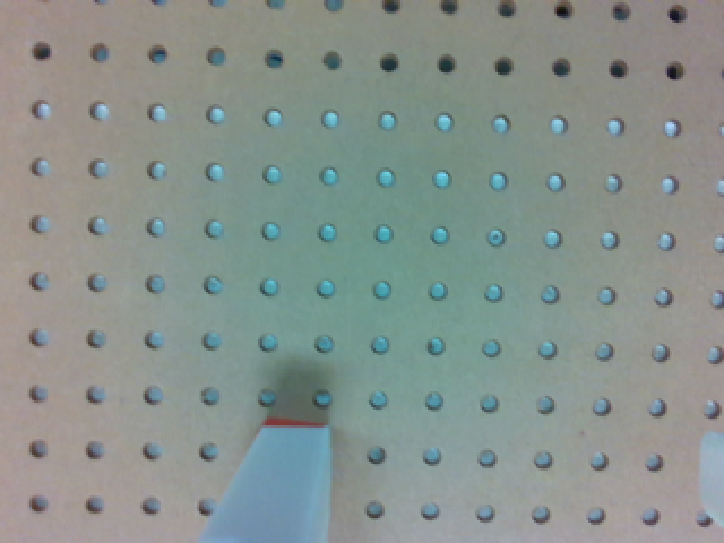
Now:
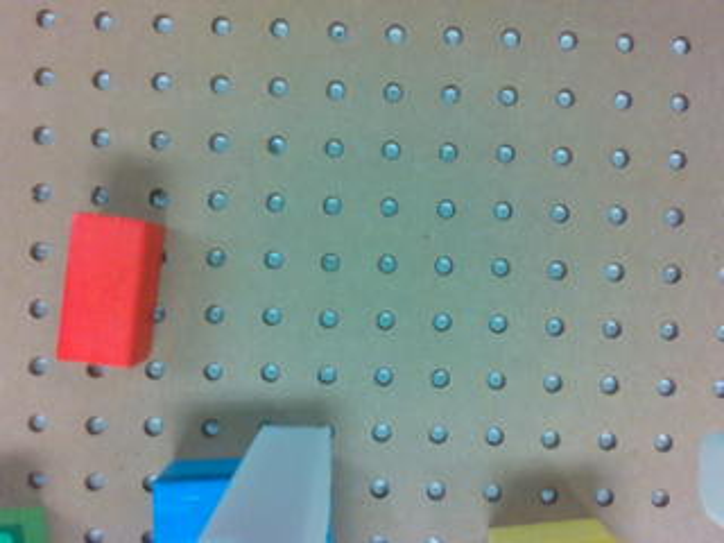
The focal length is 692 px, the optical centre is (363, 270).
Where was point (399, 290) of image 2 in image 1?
[556, 487]
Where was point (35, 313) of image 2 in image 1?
[204, 509]
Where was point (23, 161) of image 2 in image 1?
[194, 367]
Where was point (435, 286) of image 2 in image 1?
[591, 482]
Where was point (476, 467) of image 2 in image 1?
out of view
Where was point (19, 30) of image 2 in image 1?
[188, 241]
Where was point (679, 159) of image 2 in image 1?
out of view
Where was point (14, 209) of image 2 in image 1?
[185, 412]
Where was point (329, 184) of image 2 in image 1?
[487, 384]
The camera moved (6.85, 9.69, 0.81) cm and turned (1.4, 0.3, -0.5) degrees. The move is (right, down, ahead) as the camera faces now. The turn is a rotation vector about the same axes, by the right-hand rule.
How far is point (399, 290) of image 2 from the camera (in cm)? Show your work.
In image 1: (556, 487)
Lens distortion: small
With the camera's turn undone = (556, 487) rotated by (-1.4, -0.3, 0.5) degrees = (552, 507)
Shift in y = 507 - 290 = 217 px
Pixels from centre = 507 - 270 = 237 px
Depth = (focal length × move down - pixels from centre × move ahead) / shift = (692 × 9.69 - 237 × 0.81) / 217 = (6705.48 - 191.97) / 217 = 6513.51 / 217 = 30.0 cm
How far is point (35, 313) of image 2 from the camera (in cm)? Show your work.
In image 1: (204, 509)
Lens distortion: small
With the camera's turn undone = (204, 509) rotated by (-1.4, -0.3, 0.5) degrees = (197, 527)
Shift in y = 527 - 313 = 214 px
Pixels from centre = 527 - 270 = 257 px
Depth = (focal length × move down - pixels from centre × move ahead) / shift = (692 × 9.69 - 257 × 0.81) / 214 = (6705.48 - 208.17) / 214 = 6497.31 / 214 = 30.4 cm
